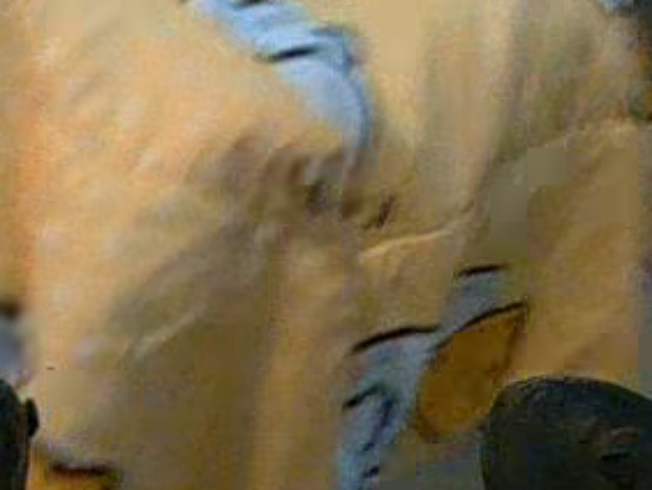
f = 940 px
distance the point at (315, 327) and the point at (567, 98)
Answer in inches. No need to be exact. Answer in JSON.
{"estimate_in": 12}
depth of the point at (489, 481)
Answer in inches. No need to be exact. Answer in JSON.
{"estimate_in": 4}
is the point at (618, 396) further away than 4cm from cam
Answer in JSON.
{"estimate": true}
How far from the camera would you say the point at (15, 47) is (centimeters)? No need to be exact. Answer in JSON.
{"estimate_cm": 42}
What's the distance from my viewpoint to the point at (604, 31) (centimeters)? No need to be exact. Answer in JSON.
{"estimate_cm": 70}
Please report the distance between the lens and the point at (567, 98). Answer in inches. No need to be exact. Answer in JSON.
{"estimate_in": 27}
